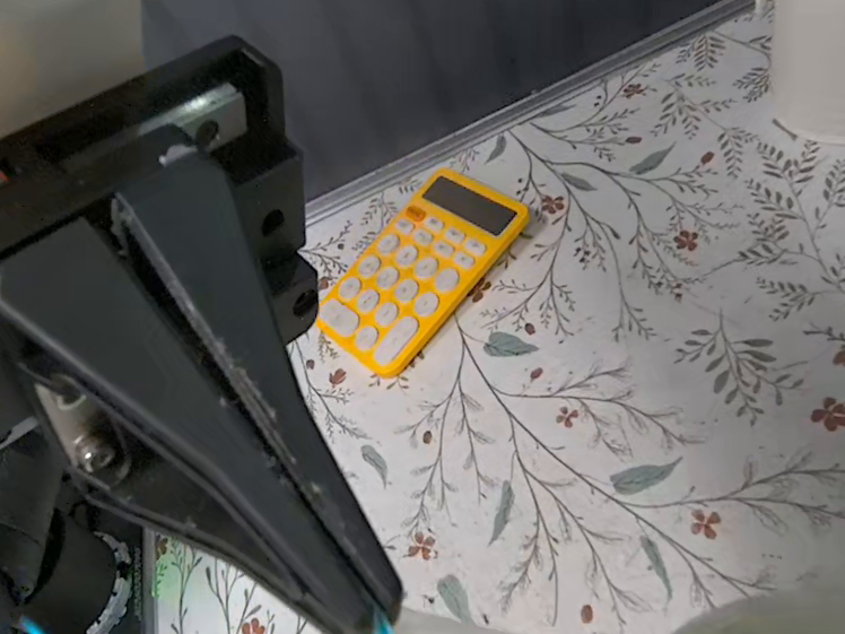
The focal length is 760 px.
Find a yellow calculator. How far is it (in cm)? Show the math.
Pixel: (416, 271)
Endpoints: (349, 350), (489, 190)
Size in the image = sqrt((489 - 349)^2 + (350 - 190)^2) = 213 px
True size: about 13.6 cm
Distance from the camera = focal length * true size / size in the image = 760 * 13.6 / 213 = 48.5 cm
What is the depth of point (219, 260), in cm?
13.1
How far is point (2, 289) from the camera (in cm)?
12.1
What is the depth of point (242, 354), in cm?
12.5
